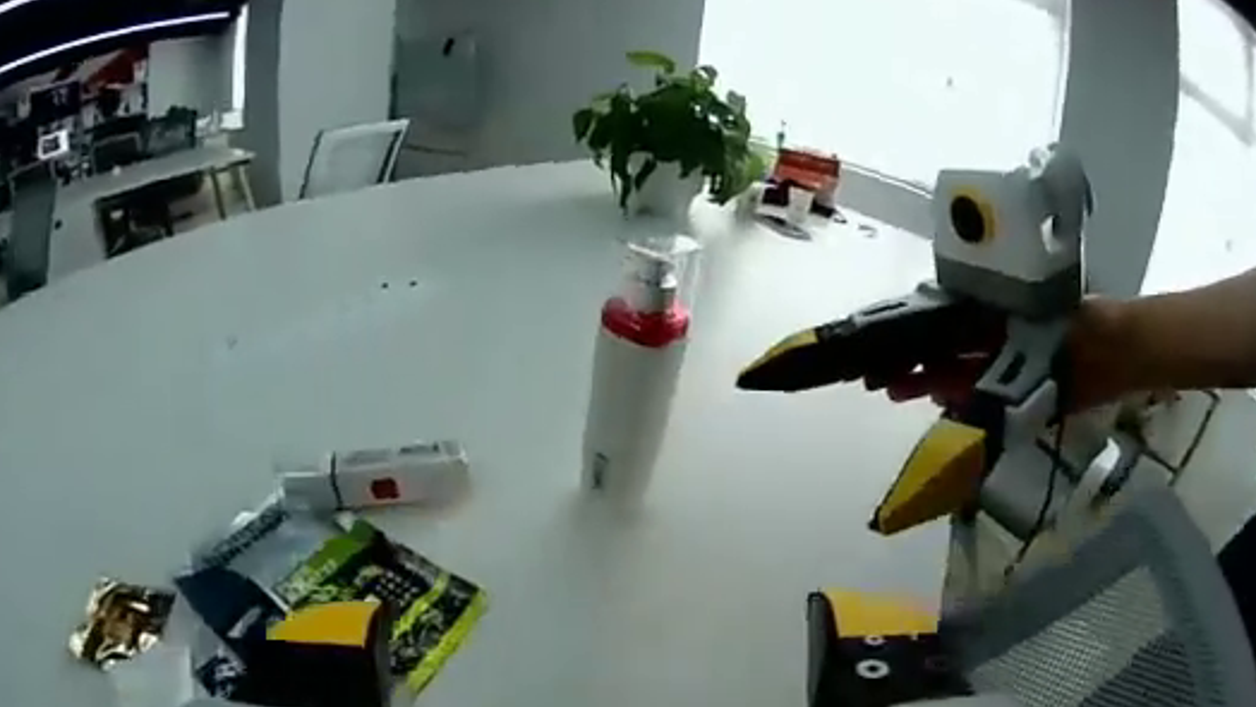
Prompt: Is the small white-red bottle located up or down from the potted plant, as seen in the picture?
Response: down

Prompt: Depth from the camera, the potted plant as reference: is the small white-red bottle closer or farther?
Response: closer

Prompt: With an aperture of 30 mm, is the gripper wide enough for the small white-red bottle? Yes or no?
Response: no

